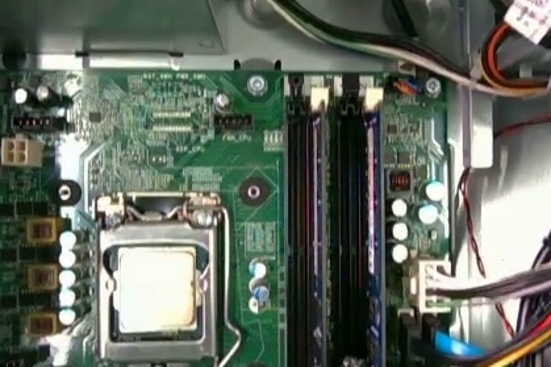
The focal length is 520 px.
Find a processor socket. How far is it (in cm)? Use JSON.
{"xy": [157, 288], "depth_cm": 20.3}
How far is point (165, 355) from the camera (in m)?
0.203
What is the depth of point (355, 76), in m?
0.212
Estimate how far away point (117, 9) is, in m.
0.169
